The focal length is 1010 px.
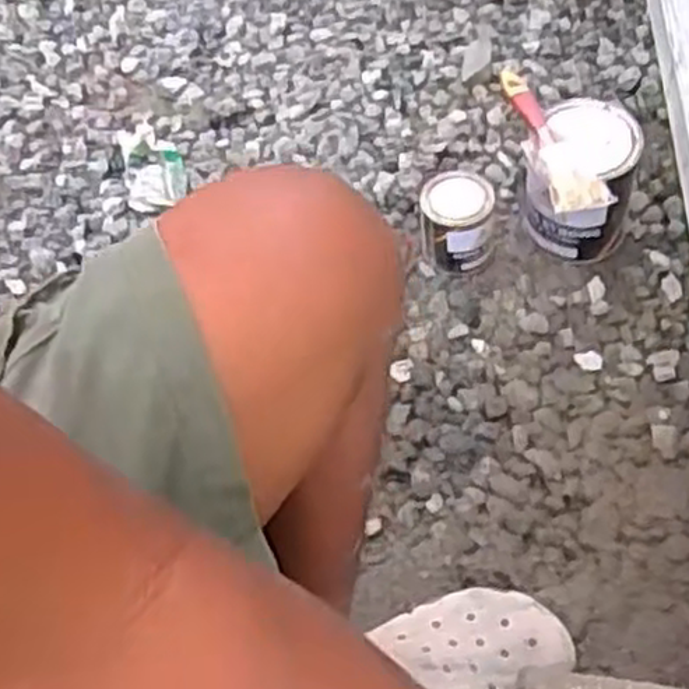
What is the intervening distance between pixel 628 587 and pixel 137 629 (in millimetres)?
630

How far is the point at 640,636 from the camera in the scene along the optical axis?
817 millimetres

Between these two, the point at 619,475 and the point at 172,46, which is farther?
the point at 172,46

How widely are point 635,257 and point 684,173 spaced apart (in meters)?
0.223

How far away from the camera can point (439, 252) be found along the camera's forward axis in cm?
99.3

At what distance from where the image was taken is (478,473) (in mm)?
914

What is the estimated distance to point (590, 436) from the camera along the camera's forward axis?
0.922 metres

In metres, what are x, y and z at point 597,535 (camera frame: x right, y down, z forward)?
(0.220, 0.166, 0.874)

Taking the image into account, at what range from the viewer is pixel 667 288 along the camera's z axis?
0.992 m

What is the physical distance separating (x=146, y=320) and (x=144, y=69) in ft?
3.146

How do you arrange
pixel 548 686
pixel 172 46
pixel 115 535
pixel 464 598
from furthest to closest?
pixel 172 46
pixel 464 598
pixel 548 686
pixel 115 535

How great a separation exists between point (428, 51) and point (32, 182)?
503 millimetres

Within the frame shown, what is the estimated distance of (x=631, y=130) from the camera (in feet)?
3.115

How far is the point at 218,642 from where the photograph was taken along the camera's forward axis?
0.310 metres

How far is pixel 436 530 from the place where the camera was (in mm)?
889

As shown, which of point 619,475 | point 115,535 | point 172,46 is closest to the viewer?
point 115,535

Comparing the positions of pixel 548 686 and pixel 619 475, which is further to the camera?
pixel 619 475

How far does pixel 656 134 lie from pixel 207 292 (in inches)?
31.60

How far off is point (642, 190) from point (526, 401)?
28.5cm

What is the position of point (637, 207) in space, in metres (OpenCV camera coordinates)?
(0.310, -0.145, 1.041)

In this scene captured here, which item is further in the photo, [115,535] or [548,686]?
[548,686]

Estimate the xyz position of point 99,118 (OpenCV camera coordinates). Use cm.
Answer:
(-30.4, -28.3, 126.3)

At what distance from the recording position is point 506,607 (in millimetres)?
794
